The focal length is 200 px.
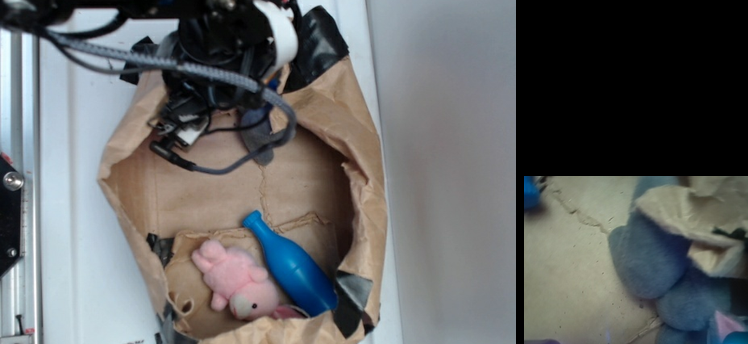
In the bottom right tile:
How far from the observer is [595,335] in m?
0.112

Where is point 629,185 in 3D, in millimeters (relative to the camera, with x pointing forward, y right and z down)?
(129, -5, -47)

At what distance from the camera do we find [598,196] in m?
0.126

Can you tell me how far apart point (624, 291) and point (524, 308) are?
0.061 meters

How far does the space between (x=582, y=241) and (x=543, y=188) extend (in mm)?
42

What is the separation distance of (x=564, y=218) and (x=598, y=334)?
74mm

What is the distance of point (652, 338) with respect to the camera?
0.358 ft

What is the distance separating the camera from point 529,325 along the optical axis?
10.9 cm

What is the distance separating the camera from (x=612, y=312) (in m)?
0.115

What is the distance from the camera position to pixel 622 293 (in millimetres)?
117

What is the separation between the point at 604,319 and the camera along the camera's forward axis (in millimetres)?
114

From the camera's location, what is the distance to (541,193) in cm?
12.2

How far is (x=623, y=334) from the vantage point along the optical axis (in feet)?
0.370

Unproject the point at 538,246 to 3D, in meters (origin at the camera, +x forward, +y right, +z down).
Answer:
(0.118, -0.059, -0.008)

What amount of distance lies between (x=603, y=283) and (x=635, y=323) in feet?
0.101

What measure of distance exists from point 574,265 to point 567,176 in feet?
0.188

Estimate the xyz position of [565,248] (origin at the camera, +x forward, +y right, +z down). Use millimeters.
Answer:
(120, -43, -7)
